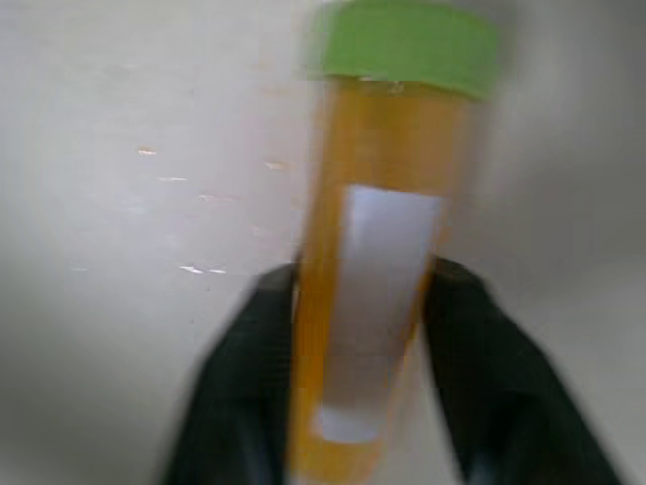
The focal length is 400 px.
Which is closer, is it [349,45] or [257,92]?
[349,45]

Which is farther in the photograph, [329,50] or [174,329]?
[174,329]

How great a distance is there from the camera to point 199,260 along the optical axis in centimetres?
11.7

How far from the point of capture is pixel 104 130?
0.11m

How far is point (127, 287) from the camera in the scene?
0.12 meters

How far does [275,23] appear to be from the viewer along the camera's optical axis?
3.68 inches

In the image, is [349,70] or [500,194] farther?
[500,194]

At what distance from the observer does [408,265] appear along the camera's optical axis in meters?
0.08

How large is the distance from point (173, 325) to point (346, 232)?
0.255ft

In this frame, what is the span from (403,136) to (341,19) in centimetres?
2.2

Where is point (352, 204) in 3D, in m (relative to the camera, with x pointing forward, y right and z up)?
(0.072, 0.006, 0.007)

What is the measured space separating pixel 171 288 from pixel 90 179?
0.127 feet

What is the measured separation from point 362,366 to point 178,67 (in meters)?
0.09

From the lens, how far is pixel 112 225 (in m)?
0.12

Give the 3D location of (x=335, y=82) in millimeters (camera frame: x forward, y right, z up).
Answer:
(70, 3, 28)

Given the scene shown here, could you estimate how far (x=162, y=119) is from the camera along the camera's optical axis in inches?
4.11

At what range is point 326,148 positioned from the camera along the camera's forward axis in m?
0.07

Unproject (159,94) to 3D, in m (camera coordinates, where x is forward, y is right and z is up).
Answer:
(0.102, -0.041, 0.038)

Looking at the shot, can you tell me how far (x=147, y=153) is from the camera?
108 millimetres

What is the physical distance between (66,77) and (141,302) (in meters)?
0.07

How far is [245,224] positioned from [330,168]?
4.5 cm
